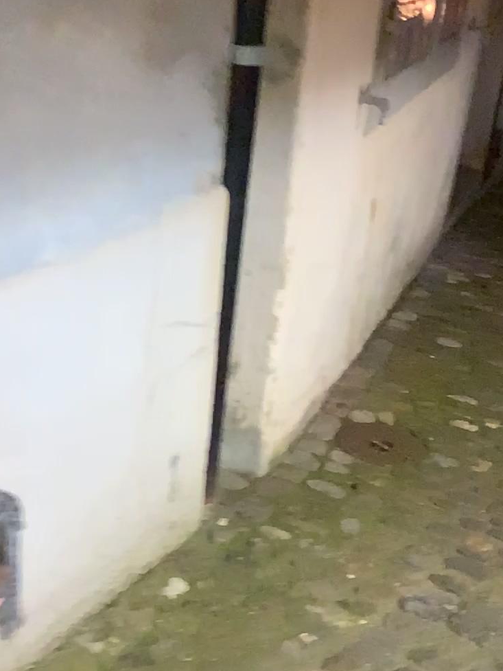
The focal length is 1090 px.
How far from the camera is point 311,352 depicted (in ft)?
10.2

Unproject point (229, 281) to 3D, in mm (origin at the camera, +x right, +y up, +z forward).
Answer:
(-49, 124, 2507)

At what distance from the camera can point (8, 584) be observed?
185cm

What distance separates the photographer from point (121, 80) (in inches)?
69.9

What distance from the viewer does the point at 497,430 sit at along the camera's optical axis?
10.7ft

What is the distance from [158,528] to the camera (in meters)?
2.35

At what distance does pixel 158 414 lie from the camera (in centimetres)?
223

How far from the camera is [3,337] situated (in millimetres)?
1668

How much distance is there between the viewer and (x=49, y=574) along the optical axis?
1978 millimetres

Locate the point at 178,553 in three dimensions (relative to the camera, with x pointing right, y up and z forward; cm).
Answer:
(-16, -47, 237)

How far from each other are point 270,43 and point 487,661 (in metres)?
1.33

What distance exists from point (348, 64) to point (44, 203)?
4.34 feet

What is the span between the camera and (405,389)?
3.47 metres

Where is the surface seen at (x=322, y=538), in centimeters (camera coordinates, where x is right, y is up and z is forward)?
(16, -47, 251)

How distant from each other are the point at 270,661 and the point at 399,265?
2.43m
